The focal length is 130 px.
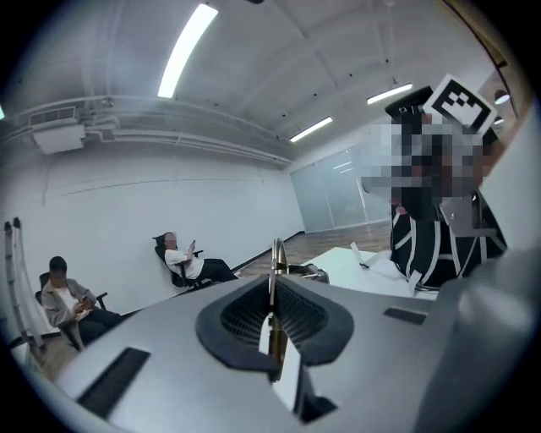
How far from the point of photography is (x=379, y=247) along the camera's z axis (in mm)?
1957

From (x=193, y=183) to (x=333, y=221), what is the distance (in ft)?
13.73

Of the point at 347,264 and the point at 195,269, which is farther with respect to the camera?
the point at 195,269

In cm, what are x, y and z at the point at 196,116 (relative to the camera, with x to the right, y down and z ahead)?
(-147.8, -199.3, 196.8)

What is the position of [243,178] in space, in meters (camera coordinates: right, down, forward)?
(-0.733, -1.041, 3.431)

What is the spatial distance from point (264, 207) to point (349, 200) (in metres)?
2.66

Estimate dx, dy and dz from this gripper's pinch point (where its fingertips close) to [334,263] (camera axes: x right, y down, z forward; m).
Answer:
(0.282, 0.164, 0.413)

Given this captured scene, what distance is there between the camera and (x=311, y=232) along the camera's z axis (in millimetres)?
4680

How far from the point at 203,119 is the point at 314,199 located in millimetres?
4003

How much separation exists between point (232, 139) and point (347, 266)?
3.75m

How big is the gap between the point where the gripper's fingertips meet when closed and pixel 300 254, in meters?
3.08

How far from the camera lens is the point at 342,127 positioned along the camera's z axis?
3.31m

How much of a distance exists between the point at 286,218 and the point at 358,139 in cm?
351.9

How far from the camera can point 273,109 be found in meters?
2.98

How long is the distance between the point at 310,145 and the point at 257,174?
7.454 ft

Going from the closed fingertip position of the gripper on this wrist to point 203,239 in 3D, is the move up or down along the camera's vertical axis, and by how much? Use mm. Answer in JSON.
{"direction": "down", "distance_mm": 429}

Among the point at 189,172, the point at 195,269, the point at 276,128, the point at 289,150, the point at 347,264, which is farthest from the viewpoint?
the point at 289,150

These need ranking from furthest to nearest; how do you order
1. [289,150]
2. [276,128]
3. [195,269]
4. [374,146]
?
[289,150] > [276,128] > [374,146] > [195,269]

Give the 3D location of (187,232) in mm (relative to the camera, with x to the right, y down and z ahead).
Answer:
(-1547, 313, 2129)

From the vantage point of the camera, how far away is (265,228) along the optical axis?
12.045 ft

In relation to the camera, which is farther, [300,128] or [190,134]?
[300,128]

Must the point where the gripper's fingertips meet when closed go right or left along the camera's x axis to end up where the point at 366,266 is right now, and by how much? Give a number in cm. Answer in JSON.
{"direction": "right", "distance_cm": 34.3}

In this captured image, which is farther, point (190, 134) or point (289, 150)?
point (289, 150)

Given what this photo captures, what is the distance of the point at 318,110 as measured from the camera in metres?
3.19

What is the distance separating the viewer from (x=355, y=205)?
3.49m

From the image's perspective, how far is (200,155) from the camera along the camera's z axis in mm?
2578

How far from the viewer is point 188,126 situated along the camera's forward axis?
218.2 cm
